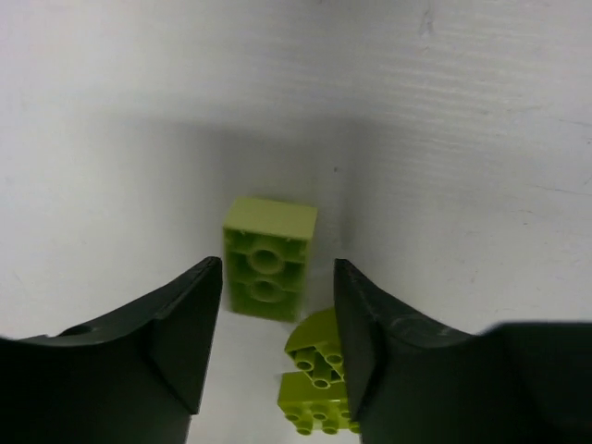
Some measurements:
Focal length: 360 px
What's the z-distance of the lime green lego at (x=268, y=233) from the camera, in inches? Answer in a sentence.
Along the camera's viewing axis, the lime green lego at (x=268, y=233) is 4.8 in out.

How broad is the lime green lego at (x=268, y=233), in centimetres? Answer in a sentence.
The width across the lime green lego at (x=268, y=233) works out to 3.0 cm.

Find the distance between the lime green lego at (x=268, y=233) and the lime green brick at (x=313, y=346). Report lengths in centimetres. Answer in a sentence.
The real-world distance between the lime green lego at (x=268, y=233) and the lime green brick at (x=313, y=346) is approximately 6.9 cm.

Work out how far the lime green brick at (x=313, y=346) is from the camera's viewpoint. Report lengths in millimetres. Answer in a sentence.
The distance from the camera to the lime green brick at (x=313, y=346) is 165 mm.

